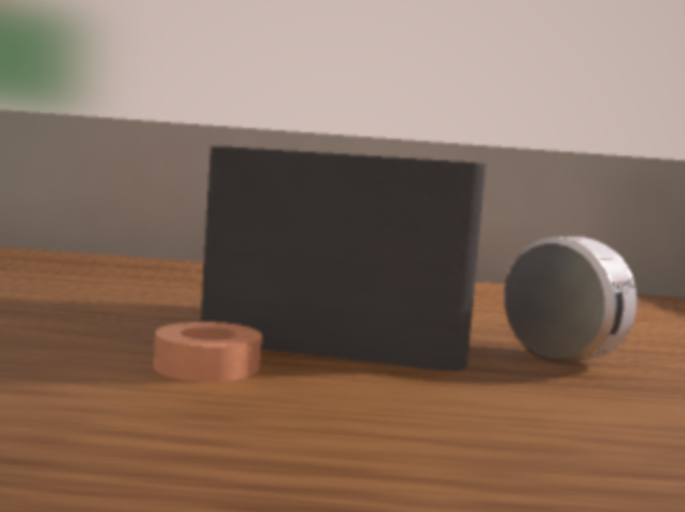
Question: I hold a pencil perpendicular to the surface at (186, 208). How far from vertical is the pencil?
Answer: 90 degrees

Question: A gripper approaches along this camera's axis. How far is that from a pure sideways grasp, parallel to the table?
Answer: 6 degrees

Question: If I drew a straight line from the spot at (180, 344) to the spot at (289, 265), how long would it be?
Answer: 9 cm

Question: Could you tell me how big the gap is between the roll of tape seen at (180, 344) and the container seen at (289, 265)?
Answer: 2 cm

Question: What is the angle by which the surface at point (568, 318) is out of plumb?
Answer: 0 degrees

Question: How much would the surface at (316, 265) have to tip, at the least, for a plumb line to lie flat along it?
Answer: 0 degrees

